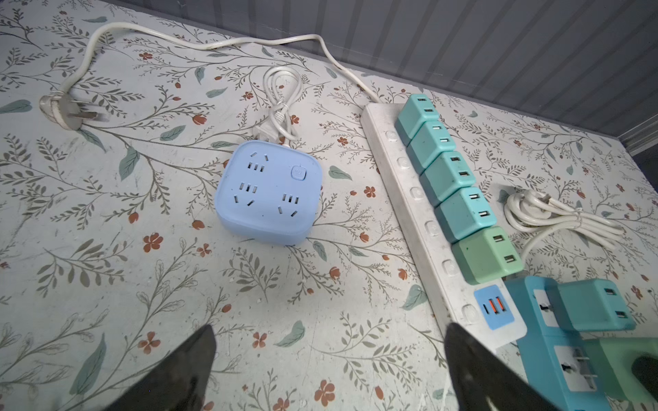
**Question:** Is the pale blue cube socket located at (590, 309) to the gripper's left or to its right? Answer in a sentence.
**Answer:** To center on the pale blue cube socket located at (590, 309), the arm must translate right.

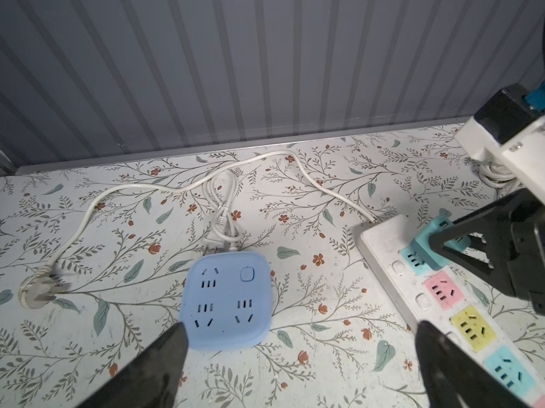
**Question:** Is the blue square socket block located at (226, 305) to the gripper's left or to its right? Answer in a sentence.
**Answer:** To center on the blue square socket block located at (226, 305), the arm must translate left.

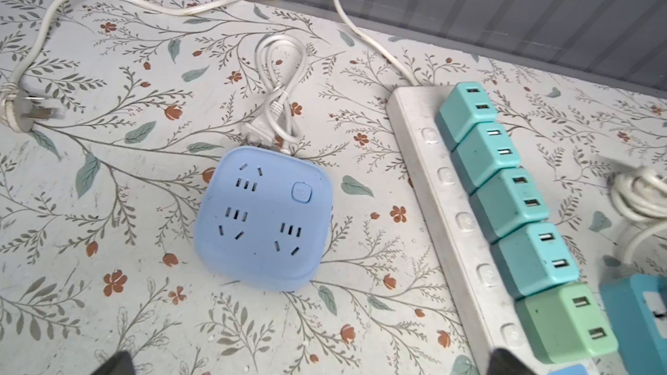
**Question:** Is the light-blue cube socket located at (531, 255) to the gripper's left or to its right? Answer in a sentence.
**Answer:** To center on the light-blue cube socket located at (531, 255), the arm must translate right.

